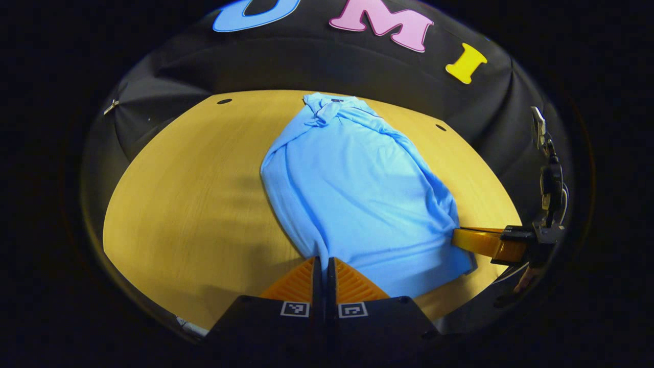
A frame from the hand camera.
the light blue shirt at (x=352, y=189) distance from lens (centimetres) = 21.0
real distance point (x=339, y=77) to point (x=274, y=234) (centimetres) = 56.8
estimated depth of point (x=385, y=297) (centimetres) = 7.2
